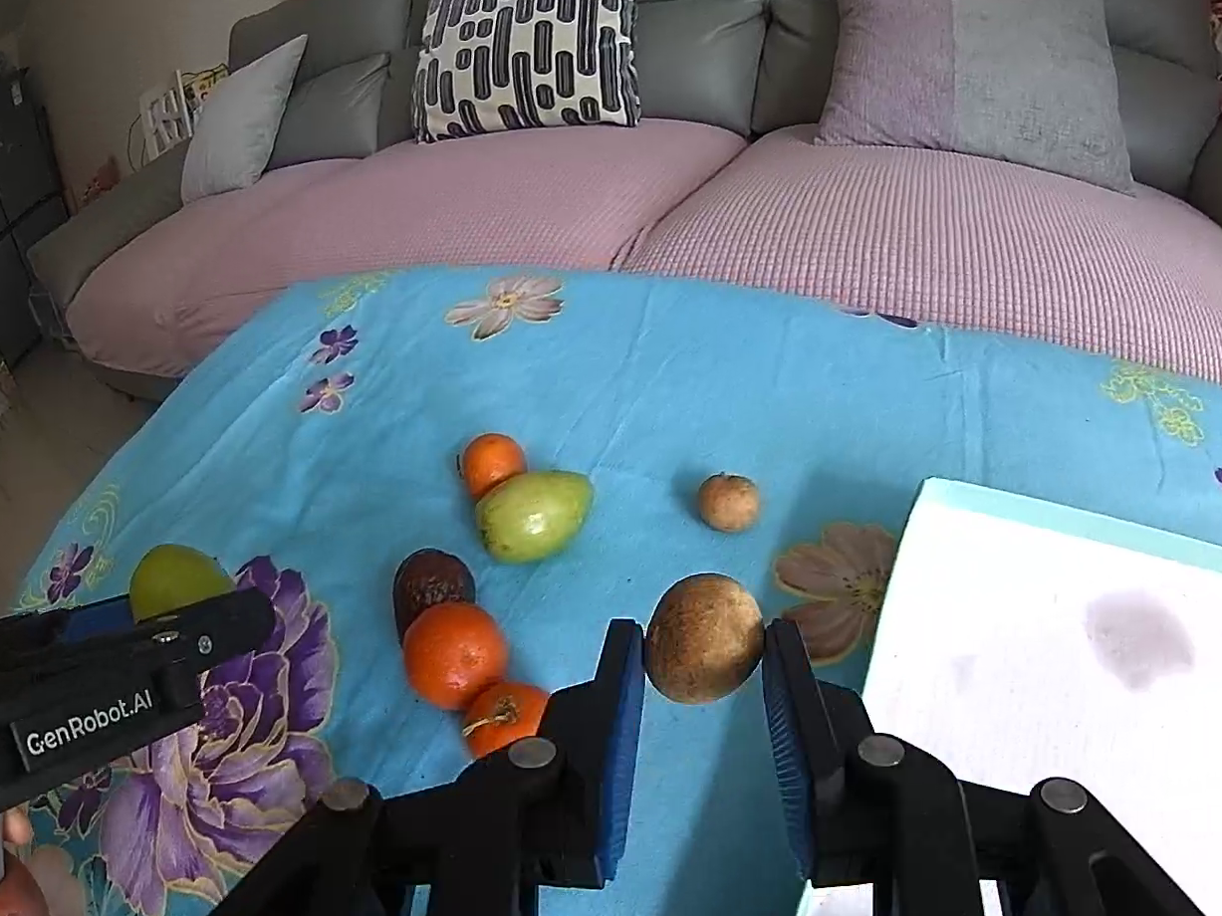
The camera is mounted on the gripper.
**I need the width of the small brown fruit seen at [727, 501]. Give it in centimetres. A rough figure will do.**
Around 3 cm across.

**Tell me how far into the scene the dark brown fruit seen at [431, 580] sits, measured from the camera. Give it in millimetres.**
216 mm or so.

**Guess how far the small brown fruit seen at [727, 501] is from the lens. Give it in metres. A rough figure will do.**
Looks like 0.25 m.

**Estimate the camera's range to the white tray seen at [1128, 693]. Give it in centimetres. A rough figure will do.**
Maybe 18 cm.

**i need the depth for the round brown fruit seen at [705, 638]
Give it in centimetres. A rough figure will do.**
11 cm, roughly.

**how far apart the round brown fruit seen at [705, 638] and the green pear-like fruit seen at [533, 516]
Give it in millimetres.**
About 146 mm apart.

